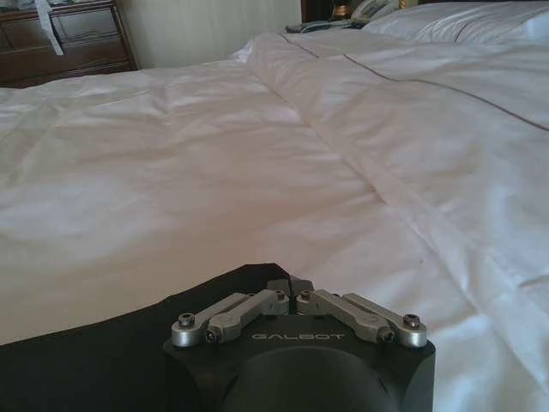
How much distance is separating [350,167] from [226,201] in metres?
0.175

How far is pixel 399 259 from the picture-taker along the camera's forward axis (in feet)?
0.995

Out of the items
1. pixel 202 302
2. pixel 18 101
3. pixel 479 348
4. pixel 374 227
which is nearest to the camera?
pixel 479 348

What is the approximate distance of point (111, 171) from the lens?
0.526 m

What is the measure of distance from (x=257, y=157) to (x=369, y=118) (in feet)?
0.569

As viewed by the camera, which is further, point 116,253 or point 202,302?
point 116,253

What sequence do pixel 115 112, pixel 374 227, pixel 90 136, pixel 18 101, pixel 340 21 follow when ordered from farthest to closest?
pixel 340 21, pixel 18 101, pixel 115 112, pixel 90 136, pixel 374 227

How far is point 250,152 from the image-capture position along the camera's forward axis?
0.532 m

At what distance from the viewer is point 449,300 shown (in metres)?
0.262

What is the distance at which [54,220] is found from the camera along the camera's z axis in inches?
17.48

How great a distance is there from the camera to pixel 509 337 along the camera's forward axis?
227 mm

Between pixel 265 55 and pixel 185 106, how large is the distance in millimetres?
381

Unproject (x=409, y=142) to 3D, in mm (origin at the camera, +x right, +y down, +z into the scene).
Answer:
(167, -81, 403)

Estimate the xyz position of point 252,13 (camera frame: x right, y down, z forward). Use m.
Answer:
(-0.169, -1.808, 3.079)

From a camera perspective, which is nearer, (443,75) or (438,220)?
(438,220)

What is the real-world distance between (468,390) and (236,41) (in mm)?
3430

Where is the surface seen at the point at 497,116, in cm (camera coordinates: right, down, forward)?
(27.5, -11.3, 40.4)

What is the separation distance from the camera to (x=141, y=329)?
0.851 ft

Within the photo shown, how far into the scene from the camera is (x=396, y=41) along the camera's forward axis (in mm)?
1016

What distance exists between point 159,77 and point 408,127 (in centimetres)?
101.0

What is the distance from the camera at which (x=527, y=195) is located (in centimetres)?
29.5

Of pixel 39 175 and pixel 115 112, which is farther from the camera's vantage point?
pixel 115 112

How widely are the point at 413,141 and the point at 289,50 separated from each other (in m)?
0.723
